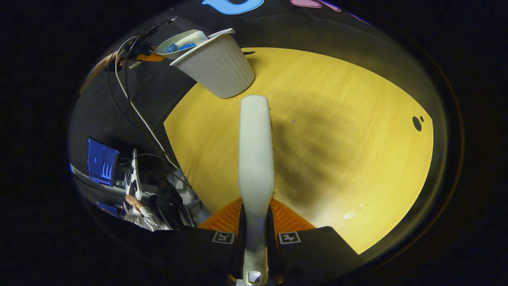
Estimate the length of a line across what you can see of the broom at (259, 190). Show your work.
Actual span ~ 2.7 cm
Edge pixels: (239, 190), (273, 190)
Span in pixels = 273 - 239 = 34 px
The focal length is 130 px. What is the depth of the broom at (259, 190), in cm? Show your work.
Distance from the camera = focal length * actual span / span in pixels = 130 * 2.7 / 34 = 10.3 cm
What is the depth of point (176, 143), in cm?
36.9
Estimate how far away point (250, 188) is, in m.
0.095
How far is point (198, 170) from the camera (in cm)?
29.4
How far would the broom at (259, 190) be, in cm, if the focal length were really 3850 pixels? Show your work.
Distance from the camera = focal length * actual span / span in pixels = 3850 * 2.7 / 34 = 305.7 cm
